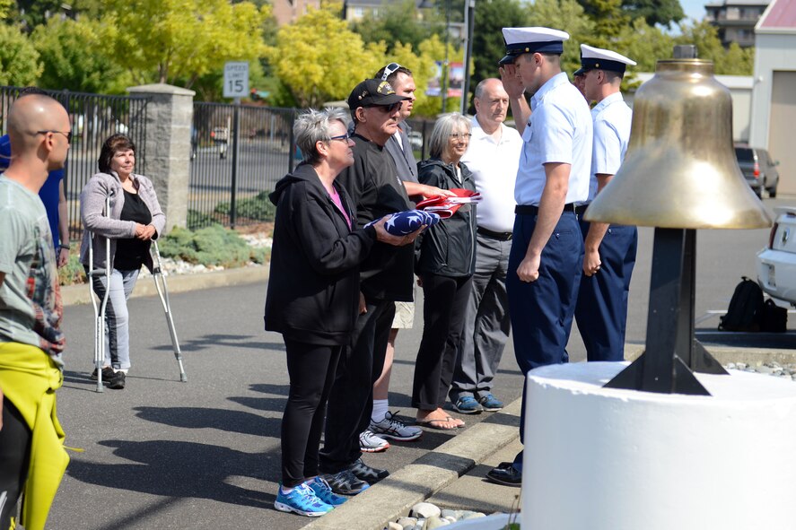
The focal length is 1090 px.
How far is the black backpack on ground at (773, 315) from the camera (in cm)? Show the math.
Opposite edges: (770, 298), (770, 332)
True span ≈ 33.2 cm
Apparent span = 332 - 298 = 34 px
Distance from the camera = focal length × true span / apparent span = 1090 × 33.2 / 34 = 1064.4 cm
